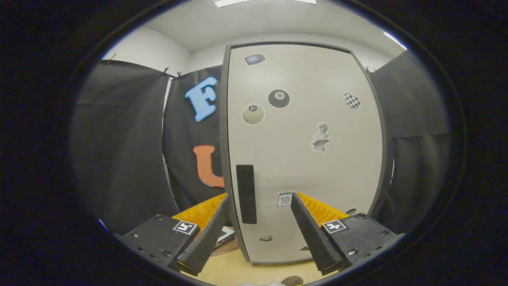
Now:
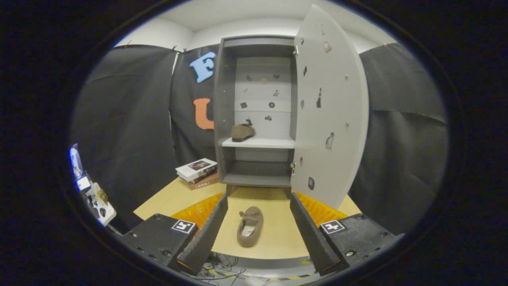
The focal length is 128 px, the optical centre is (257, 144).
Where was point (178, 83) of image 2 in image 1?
[170, 121]
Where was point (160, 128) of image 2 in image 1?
[153, 176]
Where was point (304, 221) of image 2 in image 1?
on the gripper
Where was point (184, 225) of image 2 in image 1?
on the gripper
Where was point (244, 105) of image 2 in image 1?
hidden
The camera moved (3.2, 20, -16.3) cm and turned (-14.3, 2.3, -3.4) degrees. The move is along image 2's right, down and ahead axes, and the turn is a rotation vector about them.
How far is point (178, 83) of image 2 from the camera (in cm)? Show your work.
Match in image 1: (170, 121)
Lens distortion: too large to triangulate
Estimated depth ≈ 87.0 cm
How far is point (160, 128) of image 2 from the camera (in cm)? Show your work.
Match in image 1: (153, 176)
Lens distortion: too large to triangulate
Estimated depth ≈ 82.2 cm
